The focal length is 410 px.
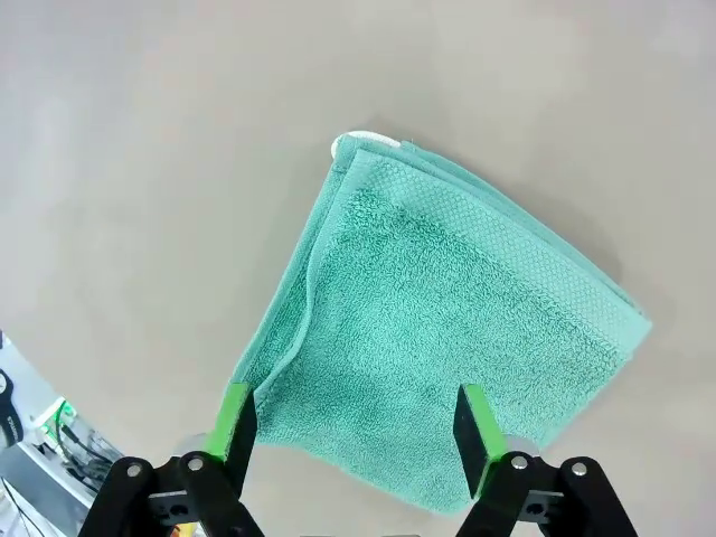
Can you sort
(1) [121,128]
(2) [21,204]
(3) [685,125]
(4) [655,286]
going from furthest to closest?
(2) [21,204]
(1) [121,128]
(4) [655,286]
(3) [685,125]

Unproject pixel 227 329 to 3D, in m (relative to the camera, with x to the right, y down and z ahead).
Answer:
(-0.082, 0.033, 0.242)

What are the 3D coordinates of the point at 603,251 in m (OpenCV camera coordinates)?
(0.127, -0.013, 0.183)

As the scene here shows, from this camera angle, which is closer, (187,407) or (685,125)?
(685,125)

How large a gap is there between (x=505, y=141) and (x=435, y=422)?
0.482 feet

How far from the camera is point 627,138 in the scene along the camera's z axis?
0.162m

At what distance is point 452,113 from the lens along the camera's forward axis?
177mm

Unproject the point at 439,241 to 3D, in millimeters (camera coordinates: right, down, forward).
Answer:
(35, -15, 175)

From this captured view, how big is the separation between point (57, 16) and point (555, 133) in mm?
341

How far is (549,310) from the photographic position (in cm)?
17.2

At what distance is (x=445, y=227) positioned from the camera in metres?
0.172

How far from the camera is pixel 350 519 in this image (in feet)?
0.933

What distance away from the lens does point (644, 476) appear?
22.3cm

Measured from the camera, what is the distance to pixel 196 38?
0.185m

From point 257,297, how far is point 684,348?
264 millimetres

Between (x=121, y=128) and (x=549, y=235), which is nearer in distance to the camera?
(x=549, y=235)

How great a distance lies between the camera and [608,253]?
0.600ft

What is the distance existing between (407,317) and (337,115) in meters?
0.104

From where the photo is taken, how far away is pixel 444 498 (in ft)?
0.695

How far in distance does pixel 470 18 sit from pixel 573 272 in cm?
12.8

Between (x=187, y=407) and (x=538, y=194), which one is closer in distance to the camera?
(x=538, y=194)

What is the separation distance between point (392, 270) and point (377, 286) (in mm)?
11

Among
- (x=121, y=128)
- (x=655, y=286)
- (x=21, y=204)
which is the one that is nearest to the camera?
(x=655, y=286)
